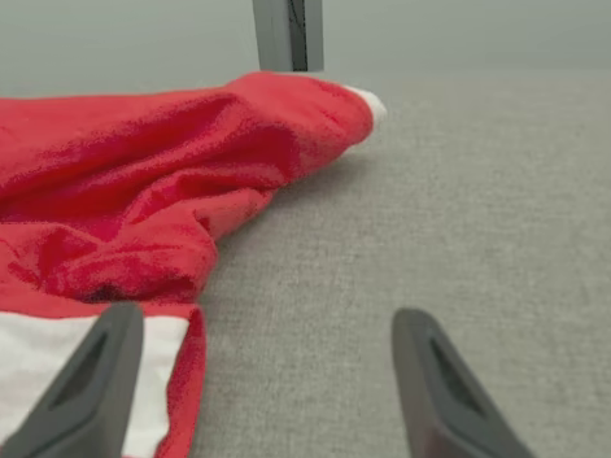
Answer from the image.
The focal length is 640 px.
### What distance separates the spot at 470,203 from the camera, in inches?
9.8 in

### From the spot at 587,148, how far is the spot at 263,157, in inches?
5.7 in

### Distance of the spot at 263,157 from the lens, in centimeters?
23.1 cm

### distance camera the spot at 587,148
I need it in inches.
11.1 in

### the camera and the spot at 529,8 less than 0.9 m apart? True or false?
true

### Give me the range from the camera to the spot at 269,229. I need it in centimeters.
23.9 cm

